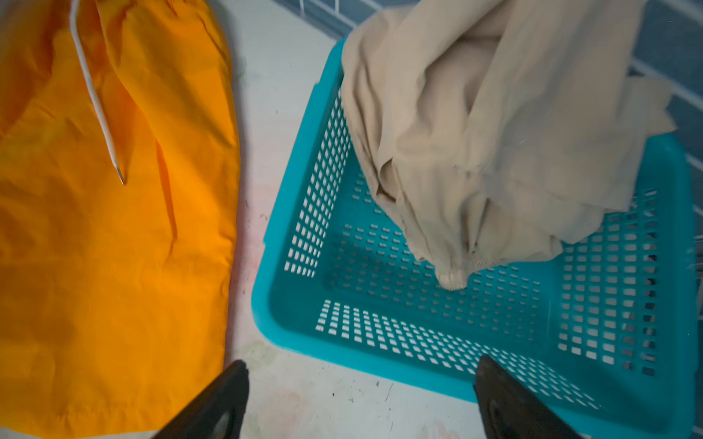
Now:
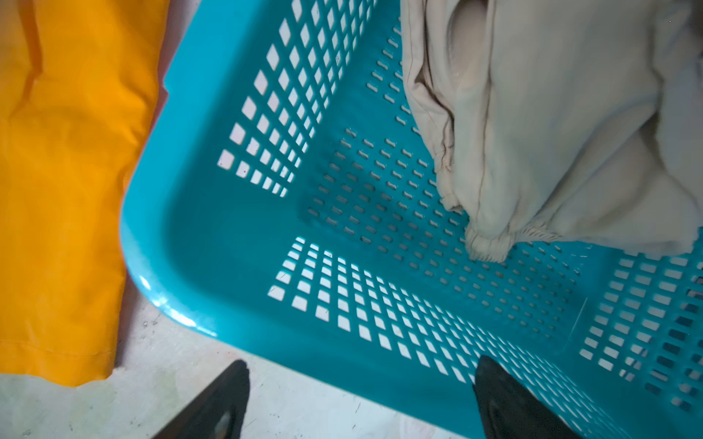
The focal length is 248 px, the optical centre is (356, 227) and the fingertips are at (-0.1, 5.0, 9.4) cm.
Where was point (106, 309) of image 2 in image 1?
[216, 371]
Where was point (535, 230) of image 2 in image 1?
[479, 261]
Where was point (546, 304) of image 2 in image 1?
[520, 313]
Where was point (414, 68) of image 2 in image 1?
[374, 188]
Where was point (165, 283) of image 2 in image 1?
[271, 325]
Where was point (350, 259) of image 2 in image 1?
[362, 308]
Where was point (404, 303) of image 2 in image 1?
[402, 329]
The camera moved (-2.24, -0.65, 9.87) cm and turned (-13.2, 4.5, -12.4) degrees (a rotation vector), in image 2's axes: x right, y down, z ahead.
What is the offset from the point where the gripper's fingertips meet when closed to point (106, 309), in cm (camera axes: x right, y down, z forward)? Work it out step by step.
Same point in image 1: (216, 371)
Lens distortion: small
Without the rotation = (216, 371) rotated by (13.2, -4.5, 12.4) degrees = (182, 275)
Parallax in x = 182 - 106 = 76 px
Pixels from centre = 182 - 356 = -174 px
Depth = (focal length · move right - pixels from centre · move ahead) / parallax = (248 · (-2.24) - (-174) · 9.87) / 76 = (-555.52 - (-1717.38)) / 76 = 1161.86 / 76 = 15.3 cm
Right of the camera ≈ -15.5 cm
Down from the camera ≈ 4.8 cm
From the fingertips = (right, down, depth) - fingertips = (-15.5, 4.8, 15.3) - (-0.1, 5.0, 9.4) = (-15.4, -0.2, 5.9) cm
Between the fingers? no
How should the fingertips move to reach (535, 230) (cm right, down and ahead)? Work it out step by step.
Same point in image 1: (479, 261)
Lens distortion: small
Without the rotation = (479, 261) rotated by (13.2, -4.5, 12.4) degrees = (450, 226)
Parallax in x = 450 - 535 = -85 px
Pixels from centre = 450 - 356 = 94 px
Depth = (focal length · move right - pixels from centre · move ahead) / parallax = (248 · (-2.24) - 94 · 9.87) / (-85) = (-555.52 - 927.78) / (-85) = -1483.3 / (-85) = 17.5 cm
Right of the camera = (x - centre x) · depth / focal length = (535 - 356) · 17.5 / 248 = 12.6 cm
Down from the camera = (y - centre y) · depth / focal length = (230 - 227) · 17.5 / 248 = 0.2 cm
From the fingertips = (right, down, depth) - fingertips = (12.6, 0.2, 17.5) - (-0.1, 5.0, 9.4) = (12.7, -4.8, 8.1) cm
Between the fingers? no
